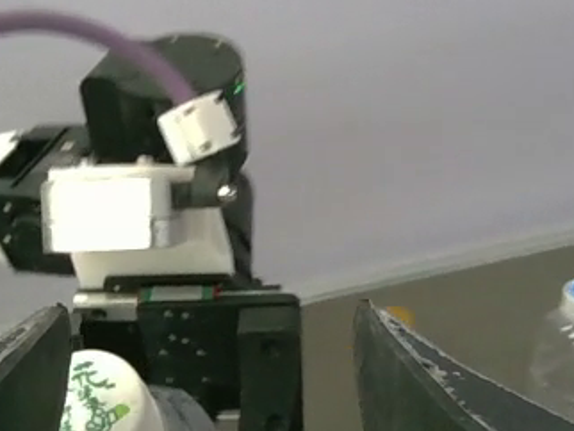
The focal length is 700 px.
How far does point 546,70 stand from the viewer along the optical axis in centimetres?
81.4

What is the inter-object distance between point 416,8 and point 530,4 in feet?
0.41

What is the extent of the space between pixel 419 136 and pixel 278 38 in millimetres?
215

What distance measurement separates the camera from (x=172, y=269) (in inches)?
10.33

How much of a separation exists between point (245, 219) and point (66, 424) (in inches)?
7.68

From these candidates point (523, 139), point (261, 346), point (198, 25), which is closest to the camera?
point (261, 346)

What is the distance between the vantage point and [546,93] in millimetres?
832

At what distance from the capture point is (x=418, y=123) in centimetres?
82.5

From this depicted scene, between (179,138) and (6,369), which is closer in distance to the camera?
(6,369)

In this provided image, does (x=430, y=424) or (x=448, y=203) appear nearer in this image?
(x=430, y=424)

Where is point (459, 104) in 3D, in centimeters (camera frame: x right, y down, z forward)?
(19.5, -12.7, 82.1)

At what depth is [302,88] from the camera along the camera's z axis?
2.528 feet

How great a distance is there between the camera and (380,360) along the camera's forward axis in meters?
0.13

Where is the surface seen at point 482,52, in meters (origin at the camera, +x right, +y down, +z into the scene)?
(0.212, -0.179, 0.787)

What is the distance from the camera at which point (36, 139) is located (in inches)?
14.85

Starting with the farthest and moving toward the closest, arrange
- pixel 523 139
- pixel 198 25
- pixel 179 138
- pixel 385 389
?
pixel 523 139, pixel 198 25, pixel 179 138, pixel 385 389

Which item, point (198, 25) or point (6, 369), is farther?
point (198, 25)

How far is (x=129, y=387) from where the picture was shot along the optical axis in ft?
0.53

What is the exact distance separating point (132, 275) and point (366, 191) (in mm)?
627

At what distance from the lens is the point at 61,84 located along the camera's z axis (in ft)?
2.35

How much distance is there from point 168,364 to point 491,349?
22.46 inches

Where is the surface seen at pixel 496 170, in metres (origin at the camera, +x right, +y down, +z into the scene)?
(0.257, -0.056, 0.887)

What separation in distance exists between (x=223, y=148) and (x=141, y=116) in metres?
0.07
